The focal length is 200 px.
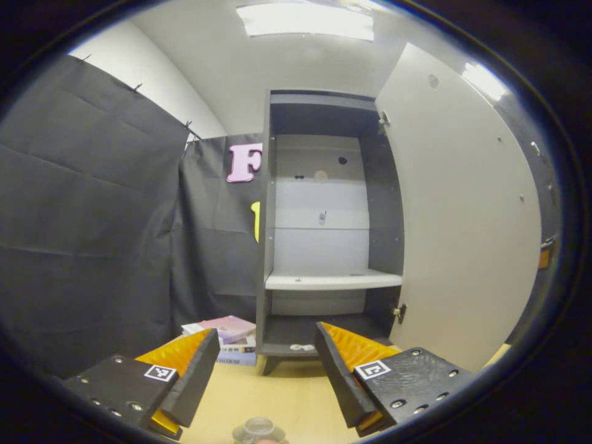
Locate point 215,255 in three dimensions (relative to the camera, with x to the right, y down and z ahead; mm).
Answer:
(-440, 213, 1008)

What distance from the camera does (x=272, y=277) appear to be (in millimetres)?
523

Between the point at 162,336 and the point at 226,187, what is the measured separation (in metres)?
1.110

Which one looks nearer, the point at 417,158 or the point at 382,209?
the point at 417,158

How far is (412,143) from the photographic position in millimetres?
391

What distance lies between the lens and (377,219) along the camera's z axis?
66.9 centimetres

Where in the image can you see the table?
(266, 394)

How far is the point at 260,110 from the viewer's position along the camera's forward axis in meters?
2.433

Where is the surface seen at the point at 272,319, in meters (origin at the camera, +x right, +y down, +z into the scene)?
(-0.070, 0.400, 0.634)

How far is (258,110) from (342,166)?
2.411 meters

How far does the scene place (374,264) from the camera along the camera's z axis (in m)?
0.666

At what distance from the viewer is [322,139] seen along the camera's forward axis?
0.797 meters

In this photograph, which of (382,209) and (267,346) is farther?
(382,209)

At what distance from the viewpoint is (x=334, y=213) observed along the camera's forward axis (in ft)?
2.466

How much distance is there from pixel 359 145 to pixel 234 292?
104.0 cm

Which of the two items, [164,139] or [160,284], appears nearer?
[160,284]

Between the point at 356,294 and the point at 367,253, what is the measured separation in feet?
0.610

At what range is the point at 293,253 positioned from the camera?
0.726 meters
